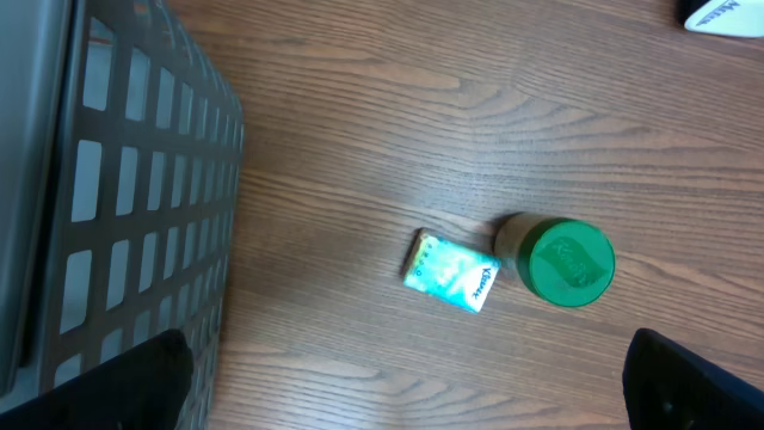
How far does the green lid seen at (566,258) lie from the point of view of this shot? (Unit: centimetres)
Measured from the camera, the green lid seen at (566,258) is 28.2 centimetres away.

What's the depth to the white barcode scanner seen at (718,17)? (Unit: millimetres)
The camera sees the white barcode scanner seen at (718,17) at a depth of 331 millimetres.

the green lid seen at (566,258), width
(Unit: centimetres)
A grasp on the green lid seen at (566,258) requires a jaw opening of about 6.9 centimetres.

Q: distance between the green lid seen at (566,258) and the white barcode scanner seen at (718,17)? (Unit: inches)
The 3D distance between the green lid seen at (566,258) and the white barcode scanner seen at (718,17) comes to 10.2 inches.

